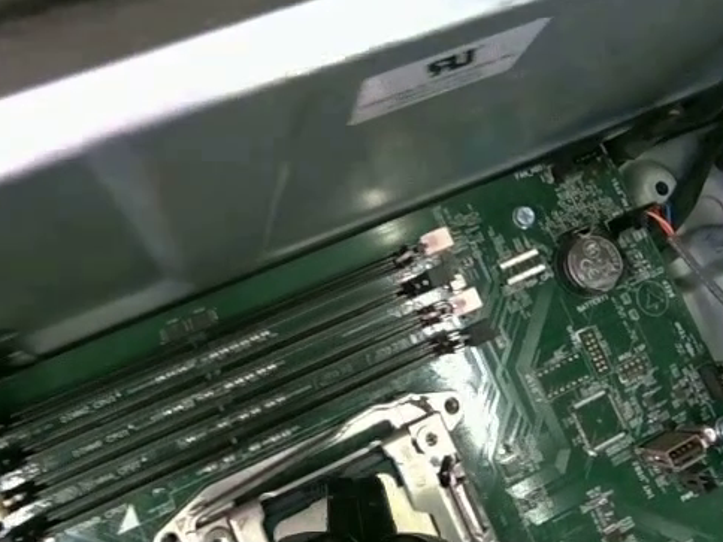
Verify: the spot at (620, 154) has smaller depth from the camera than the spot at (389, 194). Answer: No.
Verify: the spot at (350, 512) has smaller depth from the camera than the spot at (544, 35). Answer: No.
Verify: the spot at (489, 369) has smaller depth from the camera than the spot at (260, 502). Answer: No.
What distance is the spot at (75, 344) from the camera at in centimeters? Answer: Approximately 17.2 cm.
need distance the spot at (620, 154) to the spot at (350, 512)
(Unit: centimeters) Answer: Approximately 15.9 cm.
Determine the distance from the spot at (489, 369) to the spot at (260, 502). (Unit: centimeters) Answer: Approximately 8.4 cm.
